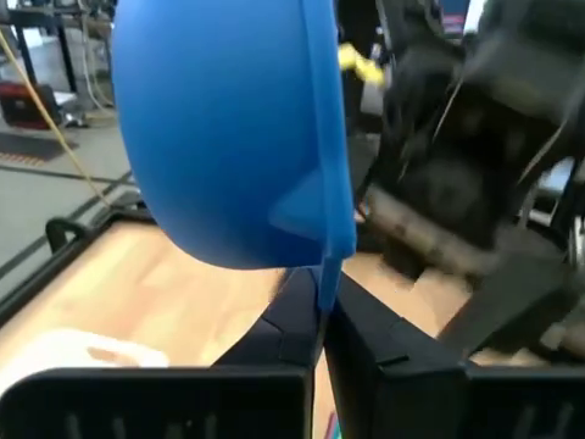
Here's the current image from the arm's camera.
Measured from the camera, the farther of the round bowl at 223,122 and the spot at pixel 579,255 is the spot at pixel 579,255.
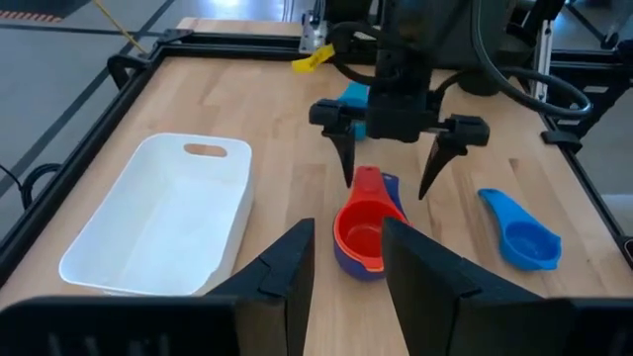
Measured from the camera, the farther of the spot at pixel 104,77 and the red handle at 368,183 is the spot at pixel 104,77.
